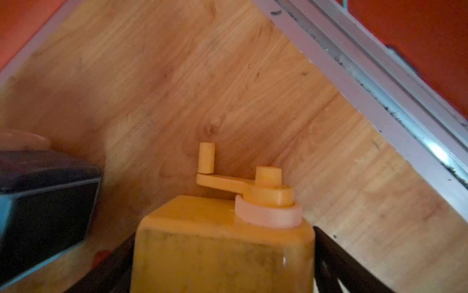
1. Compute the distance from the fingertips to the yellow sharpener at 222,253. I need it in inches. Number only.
1.3
